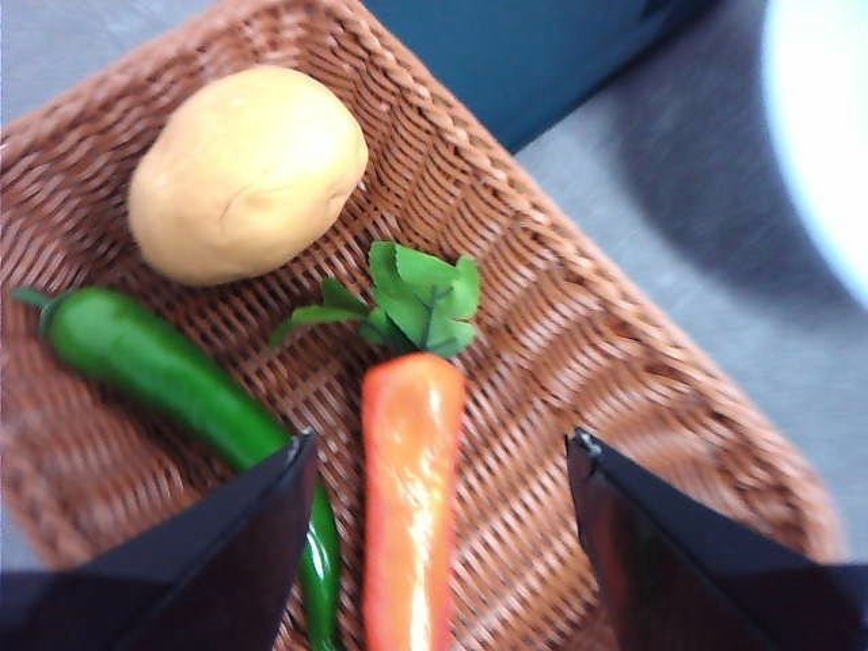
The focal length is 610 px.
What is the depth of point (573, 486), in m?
0.11
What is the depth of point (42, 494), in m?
0.18
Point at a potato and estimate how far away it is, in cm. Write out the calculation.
Location: (258, 162)
Opposite edges: (154, 266), (330, 91)
Size in the image = √((330 − 154)² + (266 − 91)²) = 248 px
True size ≈ 8.9 cm
Distance from the camera = focal length × true size ÷ size in the image = 610 × 8.9 ÷ 248 = 21.9 cm
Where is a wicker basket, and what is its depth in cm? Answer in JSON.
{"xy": [574, 349], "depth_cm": 23.3}
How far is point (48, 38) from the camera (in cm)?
29.6
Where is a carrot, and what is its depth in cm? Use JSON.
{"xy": [426, 297], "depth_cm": 22.8}
